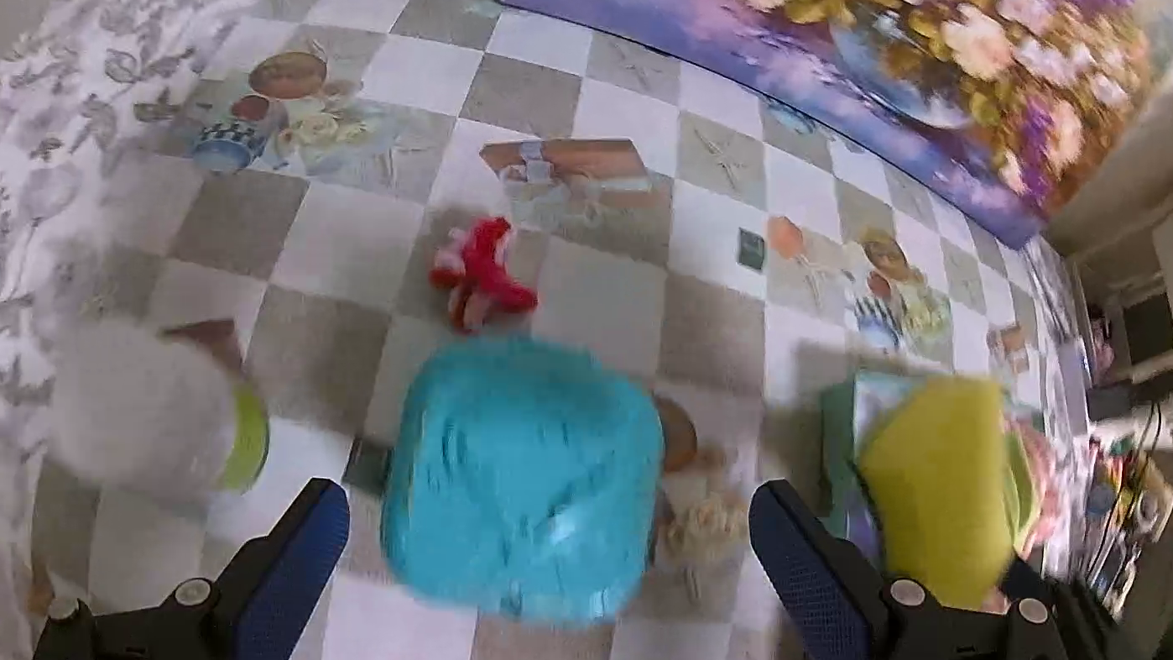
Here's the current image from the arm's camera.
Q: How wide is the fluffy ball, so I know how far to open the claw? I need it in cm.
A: Around 8.1 cm across.
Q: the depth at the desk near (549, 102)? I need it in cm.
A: It's about 29.0 cm away.
